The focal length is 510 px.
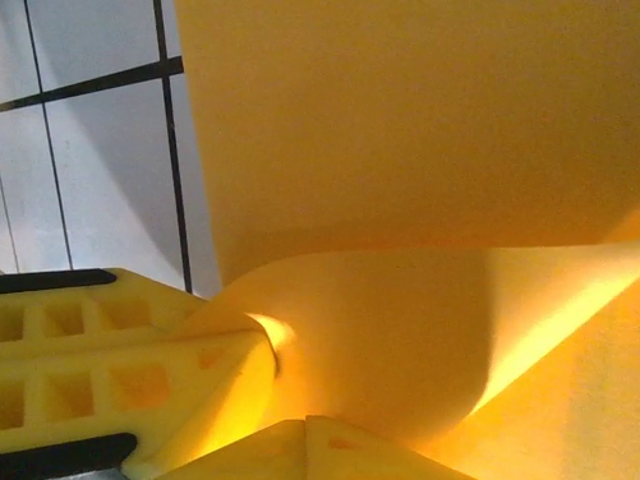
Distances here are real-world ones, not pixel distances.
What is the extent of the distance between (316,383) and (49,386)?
0.049m

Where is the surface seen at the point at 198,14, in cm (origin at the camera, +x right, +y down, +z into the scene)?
(-2.6, -4.8, 10.8)

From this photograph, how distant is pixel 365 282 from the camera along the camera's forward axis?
81 mm

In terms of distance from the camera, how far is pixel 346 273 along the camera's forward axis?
8.4 cm

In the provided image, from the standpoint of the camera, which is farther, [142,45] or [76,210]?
[76,210]

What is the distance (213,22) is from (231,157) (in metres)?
0.028

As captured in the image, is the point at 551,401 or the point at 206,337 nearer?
the point at 551,401

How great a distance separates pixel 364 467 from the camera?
70 mm

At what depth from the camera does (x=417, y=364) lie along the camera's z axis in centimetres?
7.9

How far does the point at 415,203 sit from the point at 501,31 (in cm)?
2.6

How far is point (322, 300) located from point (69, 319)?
56 mm

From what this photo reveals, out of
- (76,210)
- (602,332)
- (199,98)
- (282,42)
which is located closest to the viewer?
(602,332)

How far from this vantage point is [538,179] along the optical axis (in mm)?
64

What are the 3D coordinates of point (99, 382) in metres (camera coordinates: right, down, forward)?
(-0.040, 0.026, 0.088)

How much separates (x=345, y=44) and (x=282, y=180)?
0.029 meters

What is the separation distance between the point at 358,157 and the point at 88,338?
63mm

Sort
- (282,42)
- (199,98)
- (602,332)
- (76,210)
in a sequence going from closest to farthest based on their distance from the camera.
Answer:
(602,332)
(282,42)
(199,98)
(76,210)

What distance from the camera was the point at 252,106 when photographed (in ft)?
0.332

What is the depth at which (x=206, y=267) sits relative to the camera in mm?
127

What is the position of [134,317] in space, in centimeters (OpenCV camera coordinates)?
(-4.1, 1.7, 10.9)

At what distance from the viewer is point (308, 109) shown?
0.090m

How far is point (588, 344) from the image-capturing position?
0.064m

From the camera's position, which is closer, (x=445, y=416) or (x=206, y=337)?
(x=445, y=416)
